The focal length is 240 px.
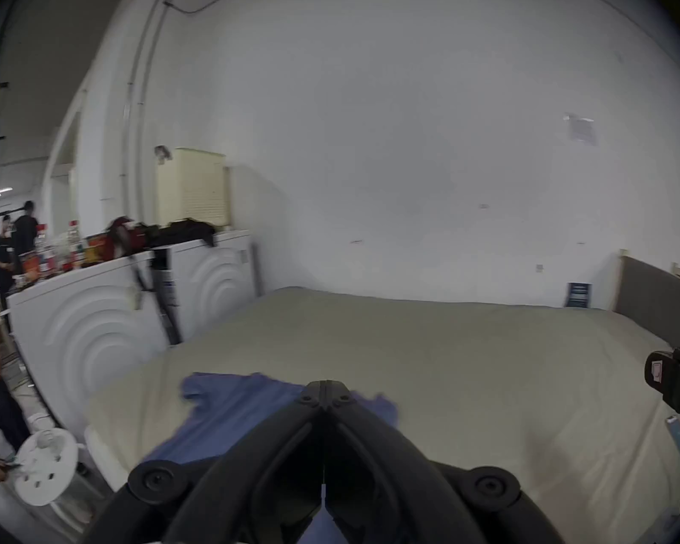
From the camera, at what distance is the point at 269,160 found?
50.35 inches

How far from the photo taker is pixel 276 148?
1247 millimetres

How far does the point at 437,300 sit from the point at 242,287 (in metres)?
1.026

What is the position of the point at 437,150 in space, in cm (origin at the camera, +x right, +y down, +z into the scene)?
(47.1, -59.0, 101.8)

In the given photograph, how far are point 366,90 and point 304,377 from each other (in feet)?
4.332

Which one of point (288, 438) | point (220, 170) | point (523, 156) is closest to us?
point (288, 438)

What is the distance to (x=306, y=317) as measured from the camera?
93.7 centimetres

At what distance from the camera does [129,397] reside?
1.341ft

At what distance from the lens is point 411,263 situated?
3.878 ft

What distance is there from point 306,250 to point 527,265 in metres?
1.194

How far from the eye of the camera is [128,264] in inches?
23.63

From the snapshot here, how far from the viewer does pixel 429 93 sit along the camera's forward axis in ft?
3.102

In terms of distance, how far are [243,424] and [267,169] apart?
51.04 inches

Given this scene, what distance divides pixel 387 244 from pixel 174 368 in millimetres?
1051

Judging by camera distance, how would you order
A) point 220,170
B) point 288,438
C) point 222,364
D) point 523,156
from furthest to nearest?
point 220,170, point 523,156, point 222,364, point 288,438

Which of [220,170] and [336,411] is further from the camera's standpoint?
[220,170]

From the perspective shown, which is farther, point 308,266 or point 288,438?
point 308,266

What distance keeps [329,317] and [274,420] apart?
872mm

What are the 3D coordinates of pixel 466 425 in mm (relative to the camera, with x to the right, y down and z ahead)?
(263, 309, 384)

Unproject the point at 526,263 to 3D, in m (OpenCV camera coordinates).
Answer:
(0.943, -0.055, 0.994)

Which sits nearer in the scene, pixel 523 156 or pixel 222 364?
pixel 222 364

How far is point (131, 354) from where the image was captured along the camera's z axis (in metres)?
0.591

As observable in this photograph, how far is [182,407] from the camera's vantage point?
0.426 meters
